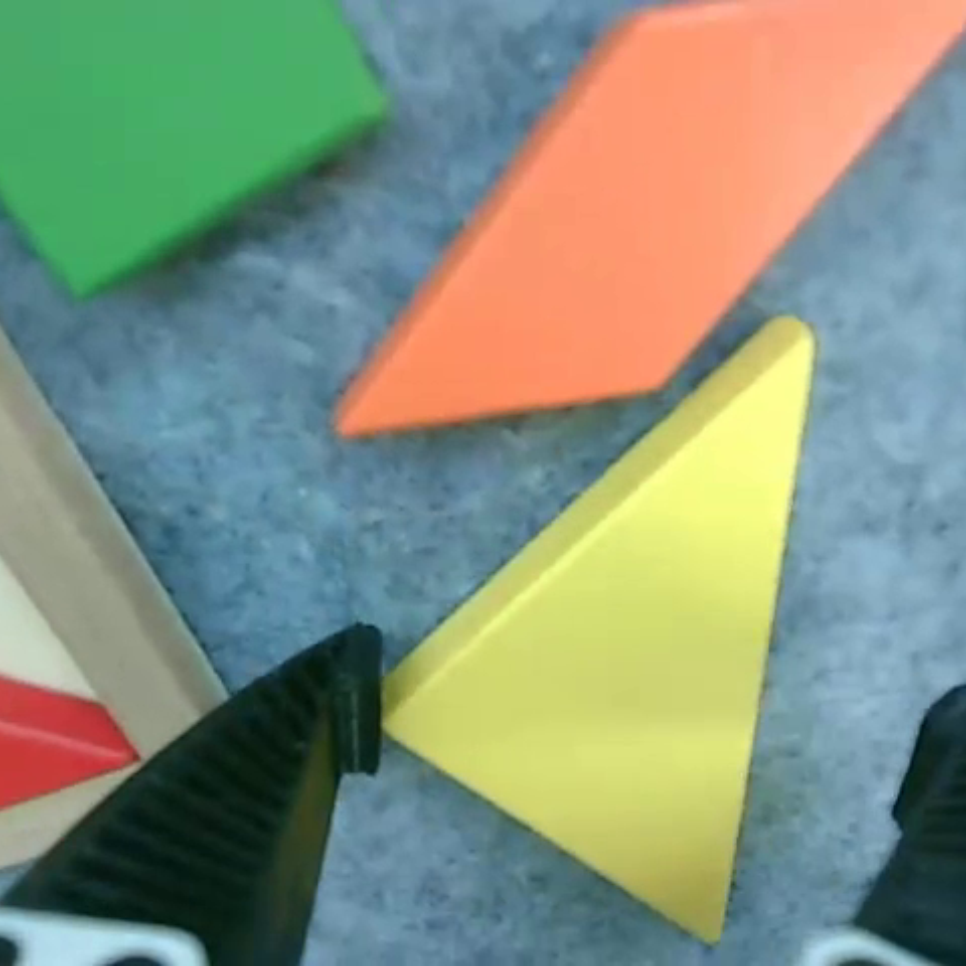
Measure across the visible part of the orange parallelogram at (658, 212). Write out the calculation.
Real size ≈ 2.5 cm
Edges: (546, 117), (746, 287)
Size in pixels = √((746 - 546)² + (287 - 117)²) = 262 px
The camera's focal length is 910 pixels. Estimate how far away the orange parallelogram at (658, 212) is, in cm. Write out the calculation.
Depth = focal length · real size / size in pixels = 910 · 2.5 / 262 = 8.7 cm
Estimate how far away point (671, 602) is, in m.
0.107
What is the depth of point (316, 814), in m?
0.099
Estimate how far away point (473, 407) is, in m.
0.092
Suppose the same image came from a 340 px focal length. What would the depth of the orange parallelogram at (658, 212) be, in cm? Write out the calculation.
Depth = focal length · real size / size in pixels = 340 · 2.5 / 262 = 3.2 cm
